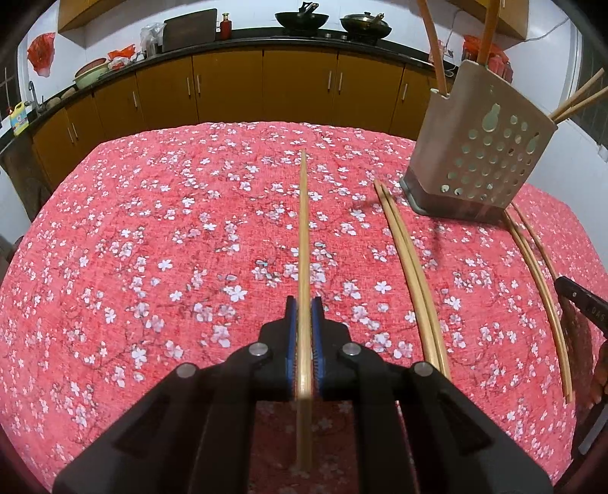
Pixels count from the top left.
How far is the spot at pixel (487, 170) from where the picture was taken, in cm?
approx. 15.2 cm
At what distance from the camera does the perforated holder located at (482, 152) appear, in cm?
approx. 13.9 cm
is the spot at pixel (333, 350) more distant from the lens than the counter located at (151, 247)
no
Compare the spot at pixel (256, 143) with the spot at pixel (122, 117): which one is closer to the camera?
the spot at pixel (256, 143)
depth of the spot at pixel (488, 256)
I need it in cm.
approx. 17.0 cm
